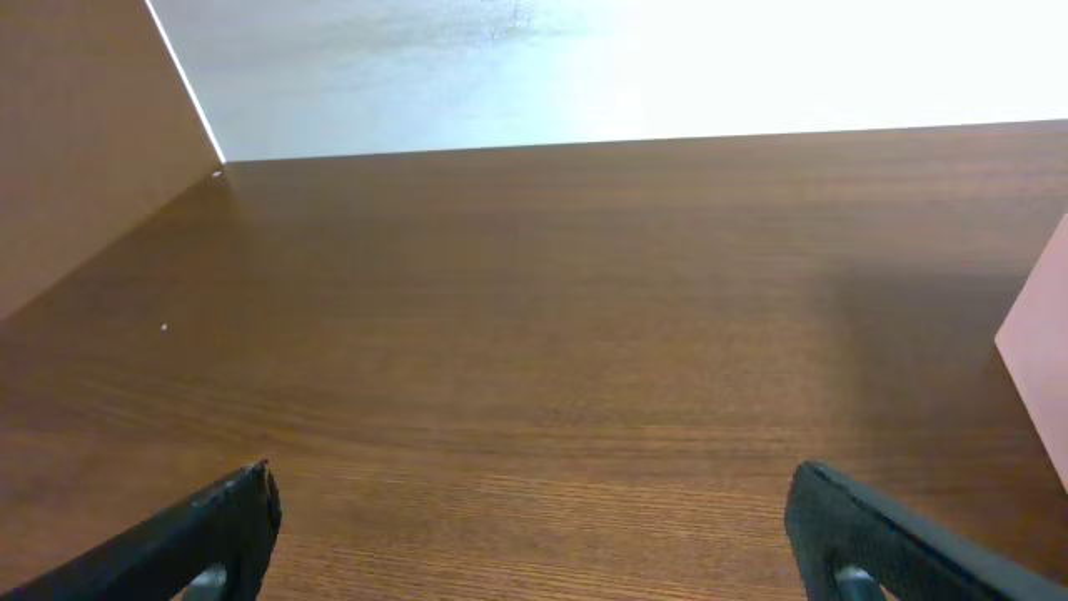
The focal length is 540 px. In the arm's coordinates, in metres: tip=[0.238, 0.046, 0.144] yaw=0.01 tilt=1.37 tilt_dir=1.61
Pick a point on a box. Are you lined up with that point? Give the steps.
Box: pixel (1042, 341)
Spot straight below the gripper: below the picture
Offset right in the picture ≈ 0.233 m
Offset up in the picture ≈ 0.141 m
Picture right, in the arm's axes = (cos(yaw), sin(yaw)) = (cos(0.01), sin(0.01)) = (1.000, 0.010)
Picture up, in the arm's axes = (-sin(yaw), cos(yaw)) = (-0.010, 1.000)
Move = offset right × picture right + offset up × picture up = 0.233 × (1.000, 0.010) + 0.141 × (-0.010, 1.000) = (0.232, 0.143) m
Goal = tip + move = (0.238, 0.046) + (0.232, 0.143) = (0.470, 0.189) m
Length of the move = √(0.232² + 0.143²) = 0.273 m
Lined up (within 0.02 m)? 0.273 ≥ 0.02, so no
